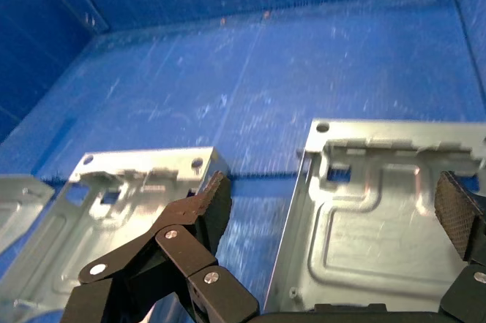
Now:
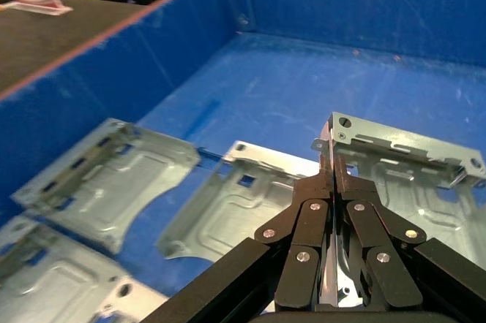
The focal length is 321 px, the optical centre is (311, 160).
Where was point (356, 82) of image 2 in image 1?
[225, 51]
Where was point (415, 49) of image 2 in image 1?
out of view
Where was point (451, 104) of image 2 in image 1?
[327, 45]
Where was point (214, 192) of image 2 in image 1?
[72, 223]
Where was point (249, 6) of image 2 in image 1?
[89, 3]
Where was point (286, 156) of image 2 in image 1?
[139, 154]
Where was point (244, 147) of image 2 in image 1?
[92, 158]
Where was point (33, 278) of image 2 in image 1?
out of view
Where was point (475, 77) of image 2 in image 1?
[348, 11]
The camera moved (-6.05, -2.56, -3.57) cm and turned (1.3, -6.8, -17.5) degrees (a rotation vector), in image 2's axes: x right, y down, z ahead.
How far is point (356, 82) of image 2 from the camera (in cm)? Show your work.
In image 1: (225, 51)
Lens distortion: small
Corrected for the turn = (225, 51) rotated by (-1.3, 6.8, 17.5) degrees = (299, 46)
Shift in x = 299 − 356 = -57 px
Pixels from centre = 299 − 311 = -12 px
Depth = (focal length × move right − pixels from centre × move ahead) / shift = (321 × (-6.05) − (-12) × (-3.57)) / (-57) = (-1942.05 − 42.84) / (-57) = -1984.89 / (-57) = 34.8 cm
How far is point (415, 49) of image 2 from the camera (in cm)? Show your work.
In image 1: out of view, so can't triangulate
Depth by eye ≈ 36.2 cm
